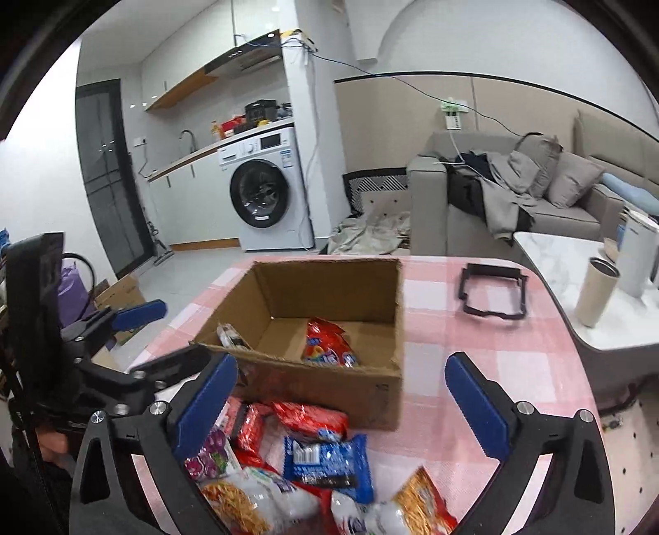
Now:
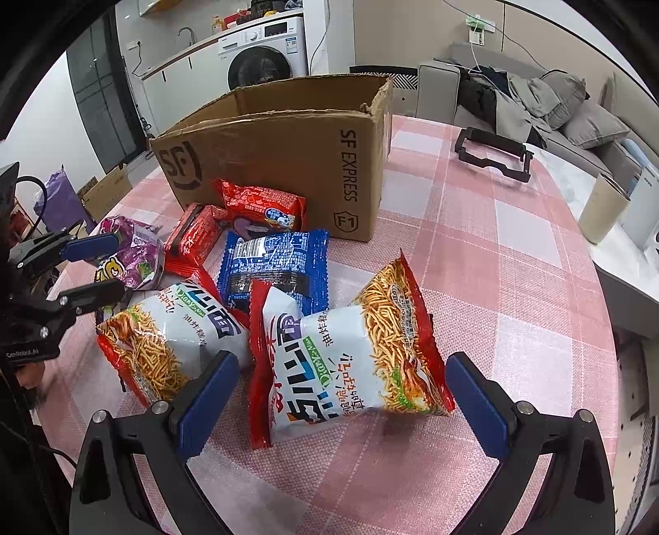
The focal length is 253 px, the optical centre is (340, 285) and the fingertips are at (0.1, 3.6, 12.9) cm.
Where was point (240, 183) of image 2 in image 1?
[287, 399]
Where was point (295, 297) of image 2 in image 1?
[351, 495]
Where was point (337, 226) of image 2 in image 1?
[370, 422]
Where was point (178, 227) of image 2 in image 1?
[231, 419]
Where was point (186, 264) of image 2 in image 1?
[248, 455]
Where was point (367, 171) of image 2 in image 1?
[396, 403]
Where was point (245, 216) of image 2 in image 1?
[299, 431]
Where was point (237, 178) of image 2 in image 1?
[284, 394]
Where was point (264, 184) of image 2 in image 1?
[308, 401]
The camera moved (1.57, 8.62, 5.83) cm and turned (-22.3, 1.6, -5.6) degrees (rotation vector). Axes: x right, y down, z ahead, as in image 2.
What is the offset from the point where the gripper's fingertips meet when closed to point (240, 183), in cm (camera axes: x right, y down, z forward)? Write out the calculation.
Same point in image 1: (287, 399)
Lens distortion: too large to triangulate
Depth by eye ≈ 17.2 cm
Right of the camera ≈ -7.7 cm
Down from the camera ≈ -7.8 cm
Offset = (right, down, depth) − fingertips = (-7.7, -7.8, 17.2) − (0.1, 3.6, 12.9) = (-7.8, -11.4, 4.3) cm
Between the fingers? no
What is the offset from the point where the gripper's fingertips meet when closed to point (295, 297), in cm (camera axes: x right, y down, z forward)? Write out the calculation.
Same point in image 1: (351, 495)
Lens distortion: too large to triangulate
Depth by eye ≈ 14.2 cm
Right of the camera = (x − centre x) × depth / focal length = (295 − 340) × 14.2 / 253 = -2.5 cm
Down from the camera = (y − centre y) × depth / focal length = (297 − 285) × 14.2 / 253 = 0.7 cm
Offset = (right, down, depth) − fingertips = (-2.5, 0.7, 14.2) − (0.1, 3.6, 12.9) = (-2.6, -2.9, 1.3) cm
Between the fingers? no
